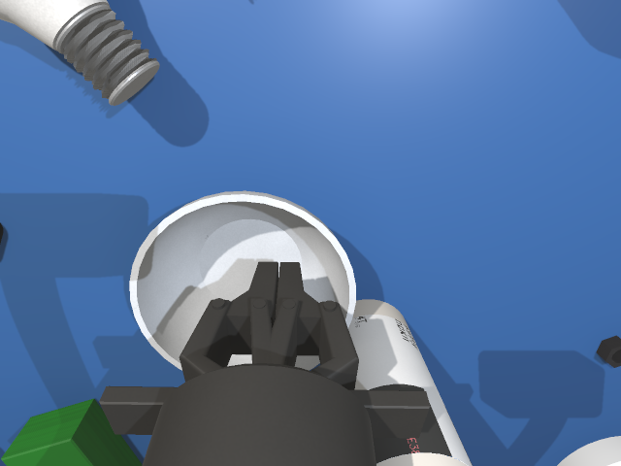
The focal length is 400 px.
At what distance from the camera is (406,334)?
8.10 inches

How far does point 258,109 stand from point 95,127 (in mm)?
75

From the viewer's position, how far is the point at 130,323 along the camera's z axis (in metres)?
0.224

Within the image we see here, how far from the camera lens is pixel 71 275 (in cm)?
21.0

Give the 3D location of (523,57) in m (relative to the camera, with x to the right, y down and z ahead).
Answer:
(0.096, -0.079, 0.180)

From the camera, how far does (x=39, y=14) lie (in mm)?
132

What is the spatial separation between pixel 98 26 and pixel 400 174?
0.140 m

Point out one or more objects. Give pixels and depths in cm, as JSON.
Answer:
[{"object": "bulb", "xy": [87, 42], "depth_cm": 14.0}, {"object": "nut", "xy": [610, 350], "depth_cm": 24.1}, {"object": "bowl", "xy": [228, 264], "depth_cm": 20.8}, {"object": "bottle", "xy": [402, 371], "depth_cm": 17.4}]

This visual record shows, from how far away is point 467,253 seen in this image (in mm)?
219

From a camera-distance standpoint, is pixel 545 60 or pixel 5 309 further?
pixel 5 309

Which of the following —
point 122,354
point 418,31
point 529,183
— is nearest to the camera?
point 418,31

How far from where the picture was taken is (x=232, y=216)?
19.5 centimetres

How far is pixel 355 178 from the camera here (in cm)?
19.8

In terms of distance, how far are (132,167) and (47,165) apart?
0.039 meters

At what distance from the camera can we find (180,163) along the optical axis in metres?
0.190

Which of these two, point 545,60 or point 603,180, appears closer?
point 545,60

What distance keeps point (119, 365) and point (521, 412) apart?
26.1 cm

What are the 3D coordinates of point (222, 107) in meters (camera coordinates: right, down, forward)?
(-0.040, -0.057, 0.181)
